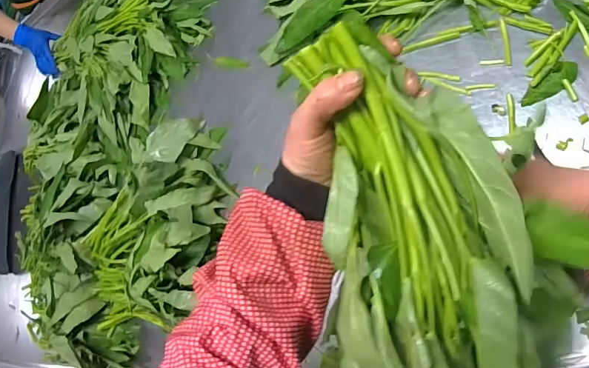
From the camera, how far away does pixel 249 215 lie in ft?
1.077

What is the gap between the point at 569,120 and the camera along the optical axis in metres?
0.463

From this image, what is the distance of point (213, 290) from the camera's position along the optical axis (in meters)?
0.319

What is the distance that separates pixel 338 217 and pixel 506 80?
362 mm

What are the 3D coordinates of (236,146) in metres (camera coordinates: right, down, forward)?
(-0.093, -0.059, 0.720)

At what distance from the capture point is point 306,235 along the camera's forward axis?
31.2 centimetres

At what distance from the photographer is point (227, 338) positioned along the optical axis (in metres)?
0.302

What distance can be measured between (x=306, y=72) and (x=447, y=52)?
0.333 metres

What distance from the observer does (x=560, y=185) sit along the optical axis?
0.955ft

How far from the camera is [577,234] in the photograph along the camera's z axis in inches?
9.56

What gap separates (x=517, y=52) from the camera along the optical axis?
1.674 feet

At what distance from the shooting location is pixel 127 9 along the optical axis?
0.910 m

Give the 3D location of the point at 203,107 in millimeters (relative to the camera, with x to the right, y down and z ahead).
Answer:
(-163, -131, 779)

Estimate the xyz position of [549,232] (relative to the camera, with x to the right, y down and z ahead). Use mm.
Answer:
(159, 31, 252)
